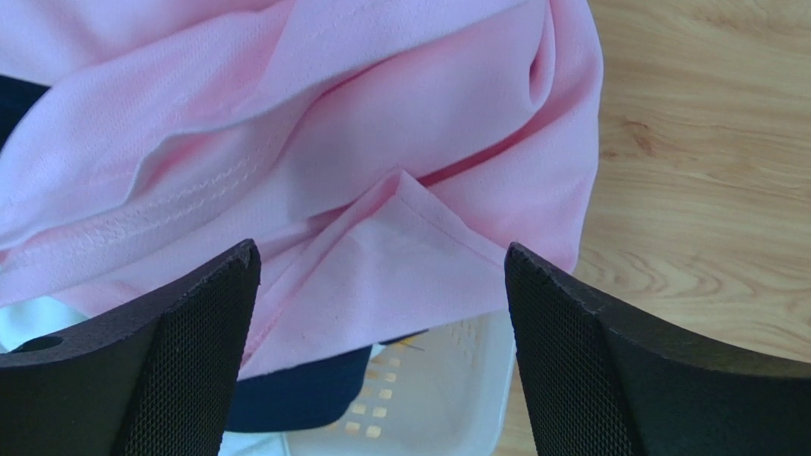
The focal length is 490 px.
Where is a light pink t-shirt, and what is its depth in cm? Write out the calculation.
Location: (346, 117)
Edge pixels: (5, 145), (597, 145)
Apparent size = 597 - 5 = 592 px
Real size ≈ 19.8 cm
Distance = focal length * real size / apparent size = 490 * 19.8 / 592 = 16.4 cm
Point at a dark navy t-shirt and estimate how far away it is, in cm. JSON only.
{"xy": [301, 391], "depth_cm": 20.5}
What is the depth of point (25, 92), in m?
0.162
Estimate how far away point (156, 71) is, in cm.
14.8
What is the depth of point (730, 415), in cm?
5.2
